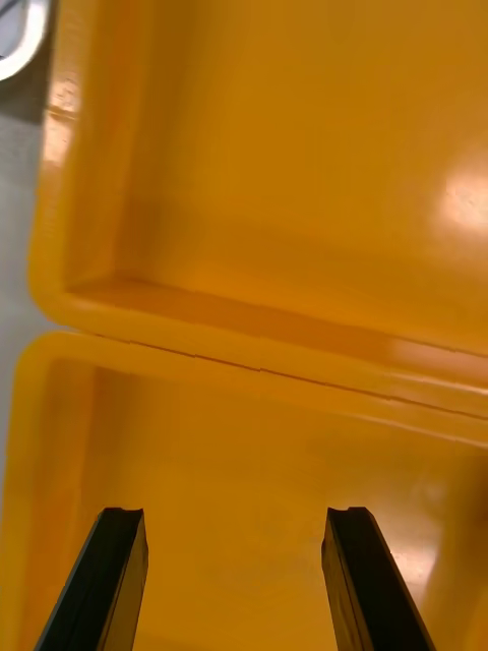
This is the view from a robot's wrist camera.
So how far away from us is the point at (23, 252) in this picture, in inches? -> about 9.8 inches
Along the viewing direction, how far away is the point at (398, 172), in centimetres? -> about 23.3 centimetres
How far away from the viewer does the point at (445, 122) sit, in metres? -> about 0.226 metres
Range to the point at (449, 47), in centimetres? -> about 21.9 centimetres
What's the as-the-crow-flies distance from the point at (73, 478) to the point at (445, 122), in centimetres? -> about 31.9 centimetres
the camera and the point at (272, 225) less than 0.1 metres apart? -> nope
